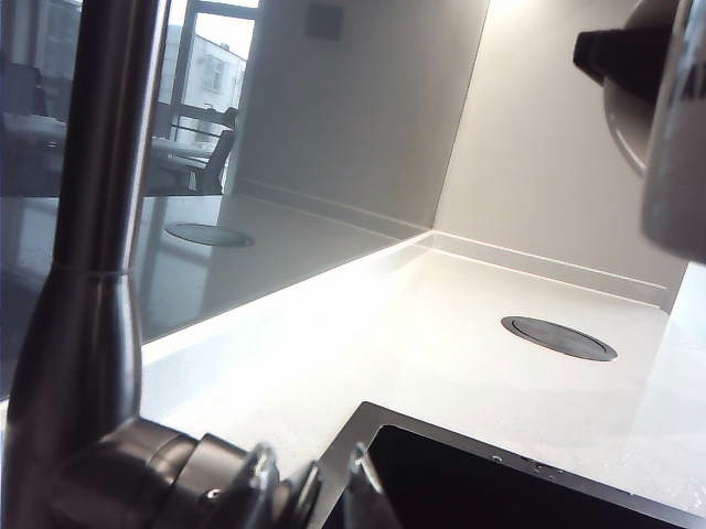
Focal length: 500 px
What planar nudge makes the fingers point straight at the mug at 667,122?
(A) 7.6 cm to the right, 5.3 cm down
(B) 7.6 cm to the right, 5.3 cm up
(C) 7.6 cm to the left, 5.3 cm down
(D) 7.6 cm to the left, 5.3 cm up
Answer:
B
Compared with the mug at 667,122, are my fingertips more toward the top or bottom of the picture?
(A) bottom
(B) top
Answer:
A
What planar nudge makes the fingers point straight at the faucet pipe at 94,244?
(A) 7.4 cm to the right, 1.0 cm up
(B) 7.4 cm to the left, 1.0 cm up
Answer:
B
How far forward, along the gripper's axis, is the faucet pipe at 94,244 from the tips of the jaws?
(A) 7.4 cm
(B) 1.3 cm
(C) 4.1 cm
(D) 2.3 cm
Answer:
A
